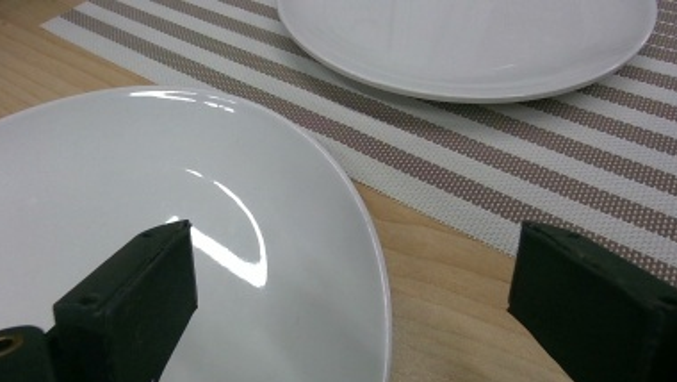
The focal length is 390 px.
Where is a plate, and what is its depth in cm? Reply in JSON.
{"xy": [458, 50], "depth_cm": 20.5}
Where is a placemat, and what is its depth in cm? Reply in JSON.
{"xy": [576, 161], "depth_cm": 16.5}
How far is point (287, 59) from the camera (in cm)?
21.7
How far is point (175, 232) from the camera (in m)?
0.079
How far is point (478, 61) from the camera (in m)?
0.199
